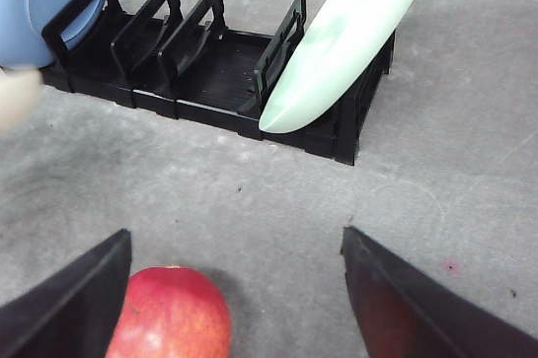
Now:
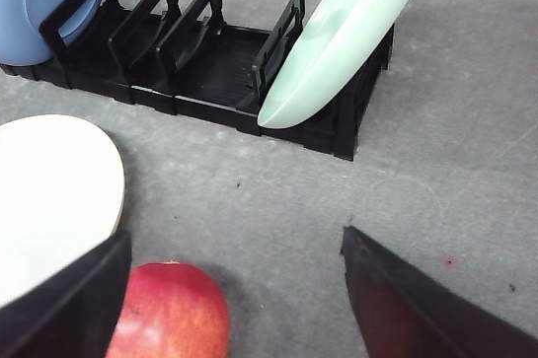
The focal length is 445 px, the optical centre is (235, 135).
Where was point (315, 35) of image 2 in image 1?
[316, 41]
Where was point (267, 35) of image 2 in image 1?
[268, 40]
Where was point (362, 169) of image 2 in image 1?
[363, 173]
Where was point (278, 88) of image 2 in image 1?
[280, 93]
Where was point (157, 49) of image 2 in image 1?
[159, 54]
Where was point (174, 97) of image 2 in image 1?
[175, 101]
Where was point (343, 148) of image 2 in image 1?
[344, 153]
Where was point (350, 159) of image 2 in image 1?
[352, 163]
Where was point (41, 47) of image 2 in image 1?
[44, 51]
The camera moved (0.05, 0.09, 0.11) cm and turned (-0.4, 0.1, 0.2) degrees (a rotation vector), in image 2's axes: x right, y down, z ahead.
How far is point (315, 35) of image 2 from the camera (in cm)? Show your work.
Match in image 1: (316, 41)
Lens distortion: small
Corrected for the turn = (316, 41) rotated by (0.4, -0.1, -0.2) degrees = (315, 37)
Parallax in y = 37 - 35 = 2 px, too small to triangulate
Depth ~ 36.8 cm
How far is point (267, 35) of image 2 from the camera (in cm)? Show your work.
Match in image 1: (268, 40)
Lens distortion: small
Corrected for the turn = (268, 40) rotated by (0.4, -0.1, -0.2) degrees = (267, 37)
Parallax in y = 37 - 35 = 2 px, too small to triangulate
Depth ~ 44.3 cm
